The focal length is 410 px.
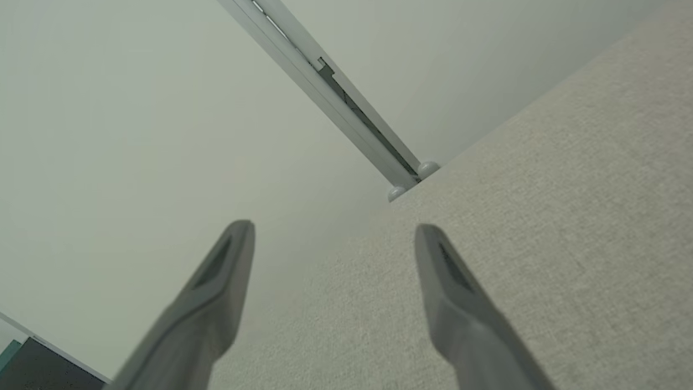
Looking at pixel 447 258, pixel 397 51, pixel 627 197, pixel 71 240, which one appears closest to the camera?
pixel 447 258

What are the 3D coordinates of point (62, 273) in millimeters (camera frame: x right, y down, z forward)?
(-645, 178, 898)

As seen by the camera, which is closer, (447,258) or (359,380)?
(447,258)

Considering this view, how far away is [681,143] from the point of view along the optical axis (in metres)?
0.234

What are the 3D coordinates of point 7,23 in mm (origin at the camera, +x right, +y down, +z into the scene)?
(-545, -276, 639)

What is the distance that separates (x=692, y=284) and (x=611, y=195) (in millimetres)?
76

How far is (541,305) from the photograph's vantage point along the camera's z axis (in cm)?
21.9

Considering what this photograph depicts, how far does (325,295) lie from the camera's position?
1.270 feet

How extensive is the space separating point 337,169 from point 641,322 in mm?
588

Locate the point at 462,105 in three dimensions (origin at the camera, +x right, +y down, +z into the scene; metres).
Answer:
(0.191, -0.148, 0.685)

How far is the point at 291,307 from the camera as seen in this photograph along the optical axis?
424 mm

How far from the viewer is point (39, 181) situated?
2.558 feet

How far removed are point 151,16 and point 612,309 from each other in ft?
2.264

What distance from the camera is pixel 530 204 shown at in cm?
28.3

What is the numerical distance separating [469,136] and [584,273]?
0.521 m

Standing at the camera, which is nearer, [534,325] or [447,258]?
[447,258]

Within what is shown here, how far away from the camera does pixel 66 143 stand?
73.7 cm

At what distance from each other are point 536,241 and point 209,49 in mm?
575

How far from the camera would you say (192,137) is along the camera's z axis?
2.359 ft

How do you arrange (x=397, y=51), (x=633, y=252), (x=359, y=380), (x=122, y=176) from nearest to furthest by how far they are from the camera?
(x=633, y=252) < (x=359, y=380) < (x=397, y=51) < (x=122, y=176)

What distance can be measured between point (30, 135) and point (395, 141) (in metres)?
0.665

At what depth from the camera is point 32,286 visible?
0.924m

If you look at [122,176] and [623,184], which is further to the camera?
[122,176]
